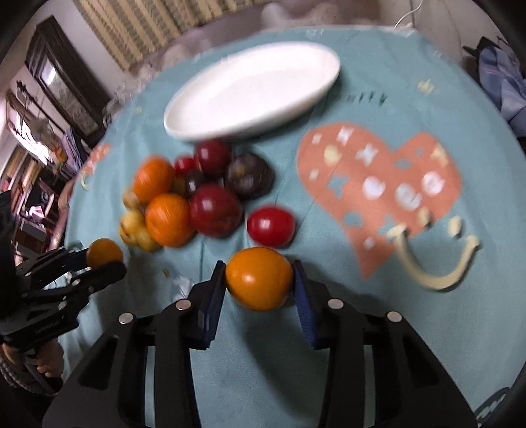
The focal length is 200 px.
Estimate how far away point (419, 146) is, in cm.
12.8
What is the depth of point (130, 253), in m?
0.194
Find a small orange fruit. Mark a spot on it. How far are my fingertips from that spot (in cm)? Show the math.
Where the fingertips would meet: at (262, 270), depth ≈ 12.9 cm
Small orange fruit: at (258, 279), depth ≈ 9.7 cm
Ahead = object depth - fingertip depth = 9.7 - 12.9 = -3.2 cm
Right of the fingertips ≈ -0.2 cm
Down from the fingertips ≈ -0.5 cm
Straight-line distance = √(ahead² + right² + down²) = √((-3.2)² + (-0.2)² + (-0.5)²) = 3.2 cm
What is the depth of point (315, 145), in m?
0.170
